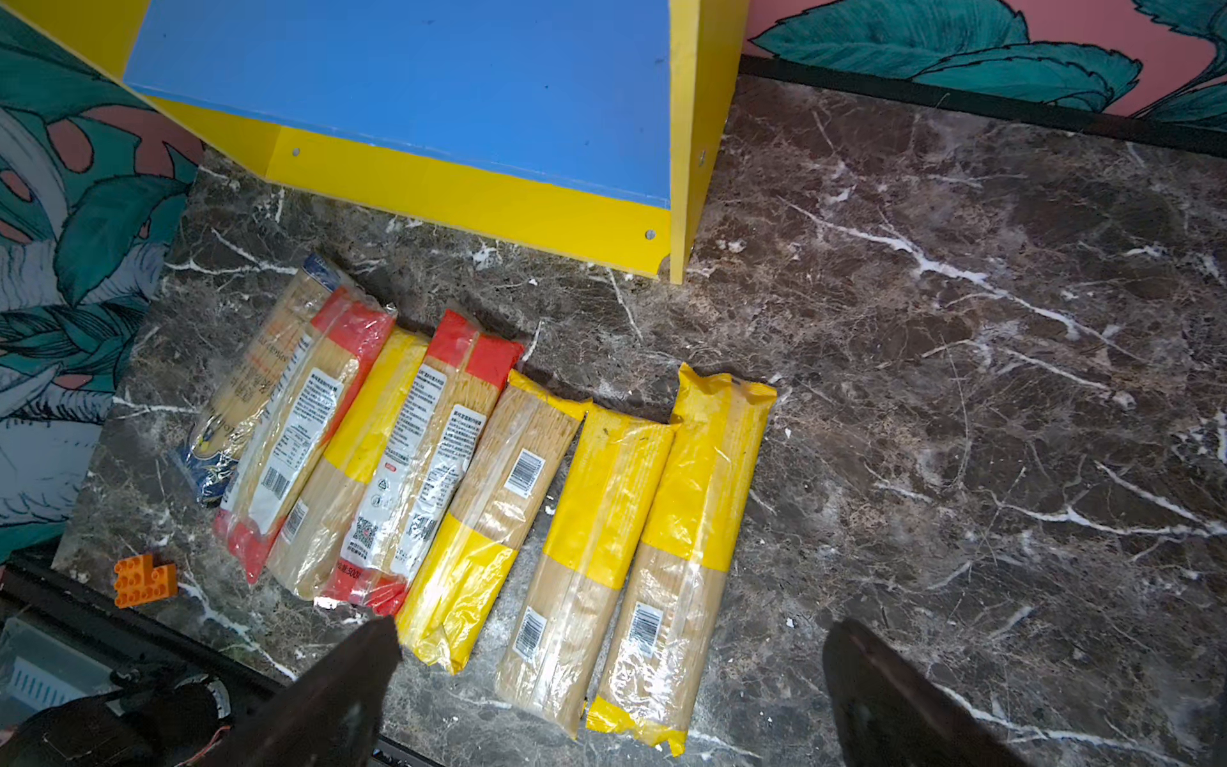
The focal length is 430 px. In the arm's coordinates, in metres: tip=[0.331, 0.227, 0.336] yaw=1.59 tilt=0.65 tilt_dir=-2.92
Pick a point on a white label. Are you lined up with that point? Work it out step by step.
White label: pixel (317, 401)
Going straight down, the gripper lands at: (657, 516)
Error right in the picture ≈ -0.329 m
Error up in the picture ≈ 0.096 m
Picture right, in the arm's axes = (cos(yaw), sin(yaw)) = (cos(1.59), sin(1.59)) = (-0.019, 1.000)
Picture up, in the arm's axes = (-sin(yaw), cos(yaw)) = (-1.000, -0.019)
Move = error right · picture right + error up · picture up = -0.329 · (-0.019, 1.000) + 0.096 · (-1.000, -0.019) = (-0.090, -0.331) m
Goal = tip + move = (0.331, 0.227) + (-0.090, -0.331) = (0.241, -0.104) m
Length of the move = √((-0.090)² + (-0.331)²) = 0.343 m
Lined up (within 0.02 m)? 0.343 ≥ 0.02, so no
